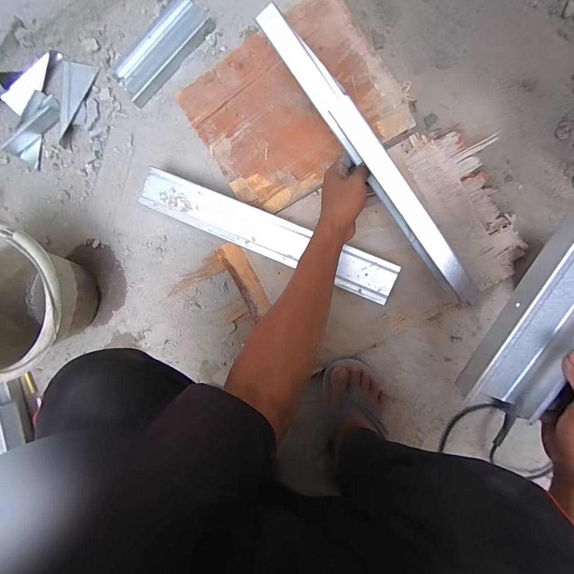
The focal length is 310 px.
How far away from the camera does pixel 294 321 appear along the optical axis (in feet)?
1.200

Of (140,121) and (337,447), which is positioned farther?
(140,121)

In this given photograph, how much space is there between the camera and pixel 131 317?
66.5 centimetres

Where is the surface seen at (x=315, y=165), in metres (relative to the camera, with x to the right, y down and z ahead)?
(0.053, -0.224, 0.570)

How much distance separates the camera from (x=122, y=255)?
0.658 m

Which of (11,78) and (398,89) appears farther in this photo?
(11,78)

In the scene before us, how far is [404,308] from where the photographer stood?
56.4 cm

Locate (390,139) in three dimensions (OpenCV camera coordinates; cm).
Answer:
(18.7, -26.7, 56.0)

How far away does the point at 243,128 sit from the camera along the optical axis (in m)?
0.593

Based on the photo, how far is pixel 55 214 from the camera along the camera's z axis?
67.6 centimetres

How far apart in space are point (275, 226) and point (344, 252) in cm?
13.4

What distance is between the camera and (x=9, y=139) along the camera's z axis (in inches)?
26.36

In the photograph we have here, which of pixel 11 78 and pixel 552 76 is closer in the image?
pixel 552 76

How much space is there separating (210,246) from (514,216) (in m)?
0.564

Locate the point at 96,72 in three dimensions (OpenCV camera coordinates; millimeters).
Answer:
(-400, -450, 651)

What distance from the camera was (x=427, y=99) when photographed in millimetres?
556

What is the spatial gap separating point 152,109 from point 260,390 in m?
0.616

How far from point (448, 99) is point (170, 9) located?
562 millimetres

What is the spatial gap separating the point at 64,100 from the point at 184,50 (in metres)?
0.276

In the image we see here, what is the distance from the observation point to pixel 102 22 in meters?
0.644

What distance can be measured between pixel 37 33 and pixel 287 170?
1.921ft
